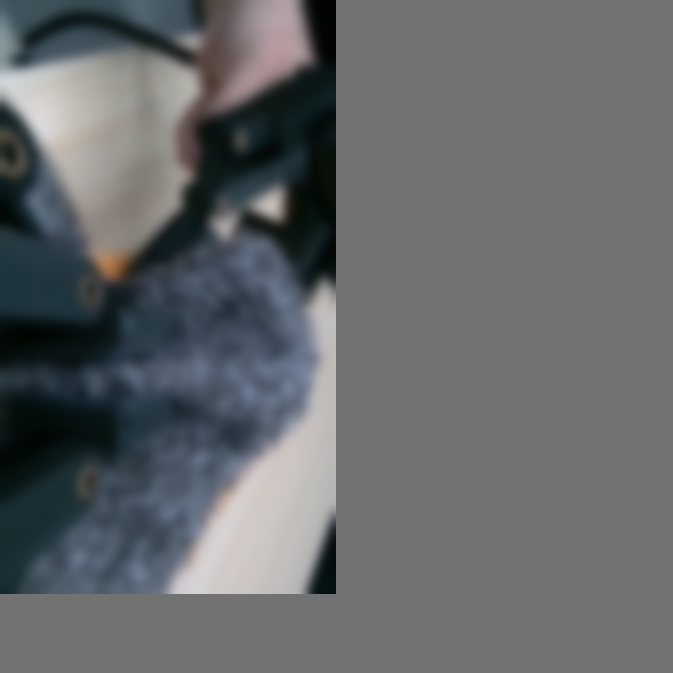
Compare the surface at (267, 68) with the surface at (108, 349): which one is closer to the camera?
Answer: surface at (108, 349)
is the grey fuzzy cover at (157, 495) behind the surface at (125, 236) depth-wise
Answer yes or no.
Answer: No.
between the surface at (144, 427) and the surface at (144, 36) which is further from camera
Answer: surface at (144, 36)
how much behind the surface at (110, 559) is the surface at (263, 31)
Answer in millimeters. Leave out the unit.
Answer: 101
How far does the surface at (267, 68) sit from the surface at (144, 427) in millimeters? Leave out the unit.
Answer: 169
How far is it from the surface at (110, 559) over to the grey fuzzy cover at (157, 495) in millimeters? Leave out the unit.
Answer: 17
